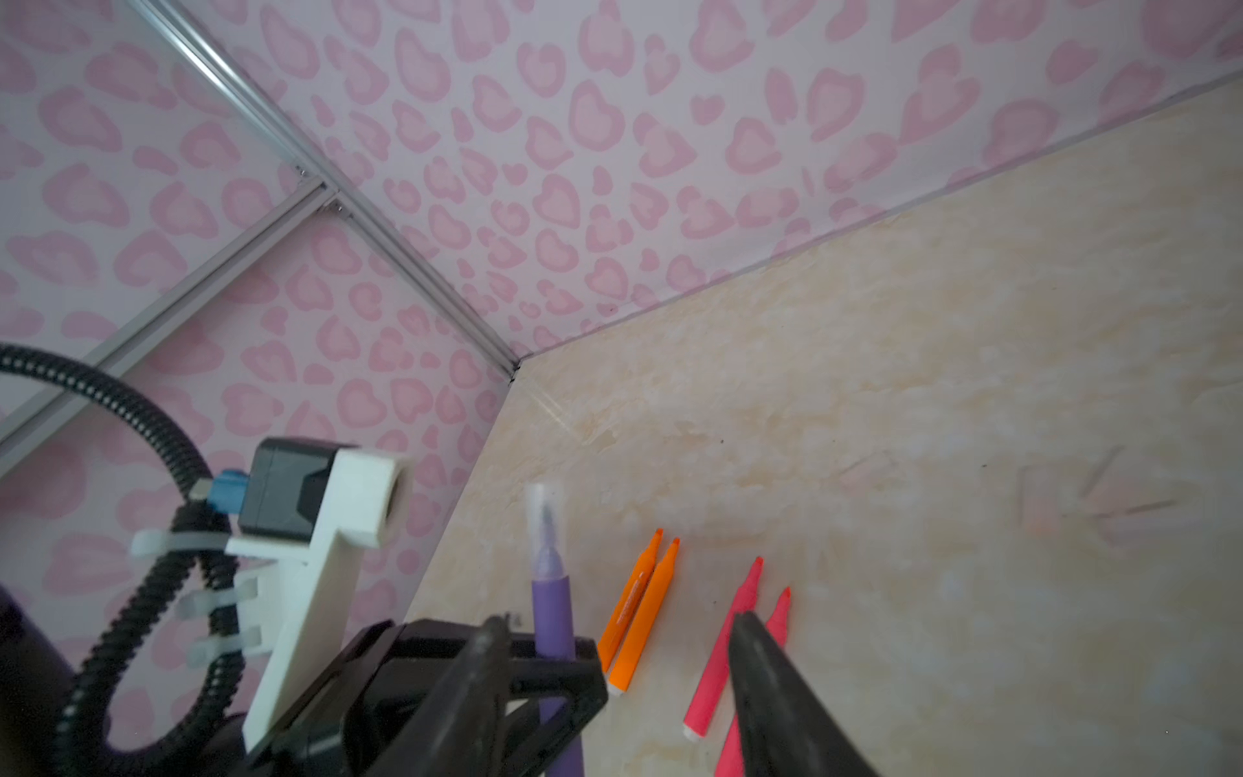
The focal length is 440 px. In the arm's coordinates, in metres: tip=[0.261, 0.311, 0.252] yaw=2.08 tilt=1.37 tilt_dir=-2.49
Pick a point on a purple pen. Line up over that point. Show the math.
Purple pen: pixel (550, 581)
Where the gripper would land: below the picture
Gap right in the picture ≈ -0.054 m
Gap up in the picture ≈ 0.044 m
Picture right, in the arm's axes = (cos(yaw), sin(yaw)) = (cos(2.08), sin(2.08)) = (-0.487, 0.873)
Picture up, in the arm's axes = (-sin(yaw), cos(yaw)) = (-0.873, -0.487)
Move = gap right × picture right + gap up × picture up = -0.054 × (-0.487, 0.873) + 0.044 × (-0.873, -0.487) = (-0.012, -0.069) m
New position = tip + move = (0.261, 0.311) + (-0.012, -0.069) = (0.249, 0.242) m
Distance to move = √((-0.012)² + (-0.069)²) = 0.070 m
Lined up already (within 0.02 m)? 0.070 ≥ 0.02, so no
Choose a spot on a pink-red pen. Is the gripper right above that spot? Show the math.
Pink-red pen: pixel (714, 678)
Where the gripper would land: below the picture
Gap right in the picture ≈ -0.080 m
Gap up in the picture ≈ 0.068 m
Picture right, in the arm's axes = (cos(yaw), sin(yaw)) = (cos(2.08), sin(2.08)) = (-0.487, 0.873)
Picture up, in the arm's axes = (-sin(yaw), cos(yaw)) = (-0.873, -0.487)
Move = gap right × picture right + gap up × picture up = -0.080 × (-0.487, 0.873) + 0.068 × (-0.873, -0.487) = (-0.020, -0.103) m
New position = tip + move = (0.261, 0.311) + (-0.020, -0.103) = (0.241, 0.208) m
Distance to move = √((-0.020)² + (-0.103)²) = 0.105 m
Lined up (within 0.02 m)? 0.105 ≥ 0.02, so no
